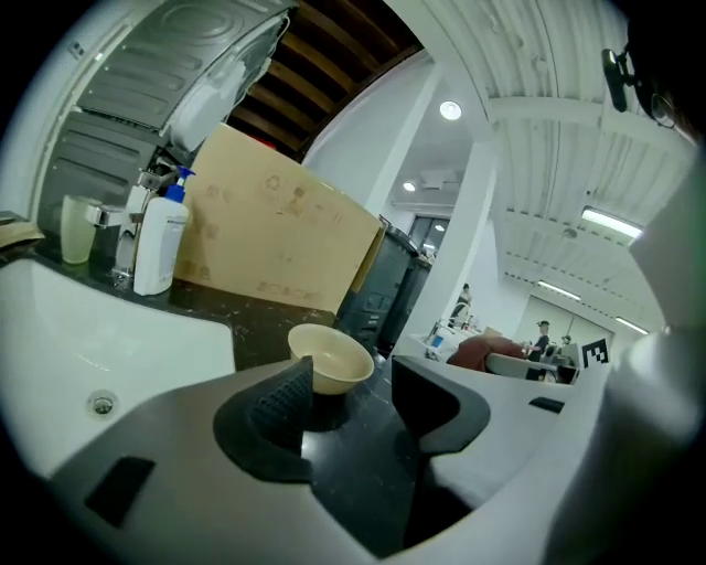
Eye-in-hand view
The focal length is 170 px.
> Can you estimate how far the bowl located at (338, 356) is from the spot at pixel (270, 215) (mm)?
319
> is the spot at pixel (386, 160) more distant from the lens than the bowl located at (338, 356)
(yes/no)
Yes.
> What's the distance to the spot at pixel (239, 275) from the camera position (mm)?
346
> Is distance camera to the spot at pixel (255, 309) smaller than 200 mm? (yes/no)
No.
> Please give distance of the spot at pixel (386, 160) from the spot at pixel (239, 296). (in mm)
820
> Would you say the spot at pixel (270, 215) or the spot at pixel (334, 164) is farther from the camera?
spot at pixel (334, 164)
> Please give distance of the spot at pixel (255, 309) from the spot at pixel (287, 333). (in mm)
93
